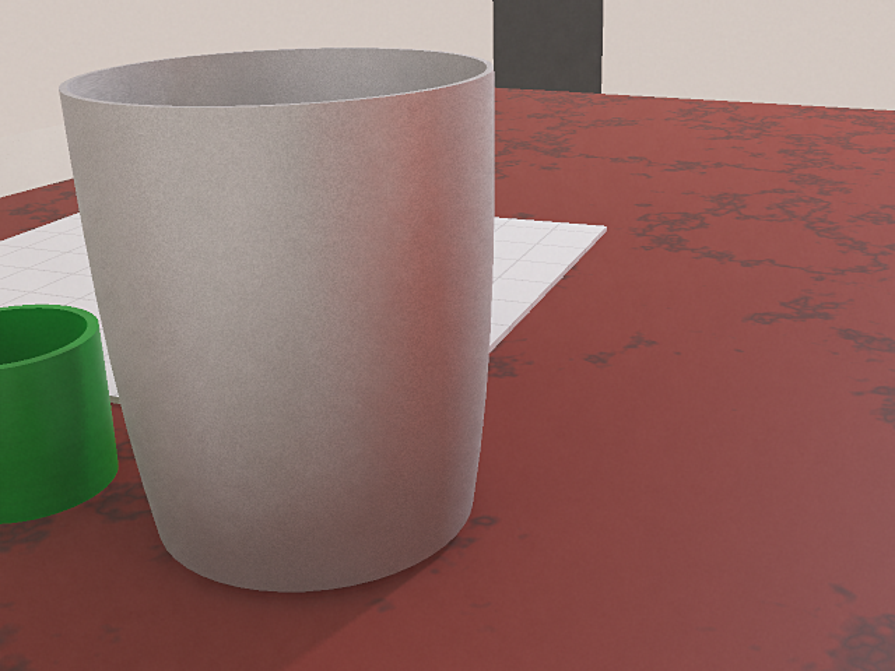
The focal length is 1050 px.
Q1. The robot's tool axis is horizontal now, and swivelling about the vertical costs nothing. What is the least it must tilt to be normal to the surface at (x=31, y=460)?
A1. 1°

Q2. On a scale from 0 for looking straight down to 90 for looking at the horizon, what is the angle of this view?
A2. 69°

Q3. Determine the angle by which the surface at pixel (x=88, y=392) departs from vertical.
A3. 1°

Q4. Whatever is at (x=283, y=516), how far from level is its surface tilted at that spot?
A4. 84°

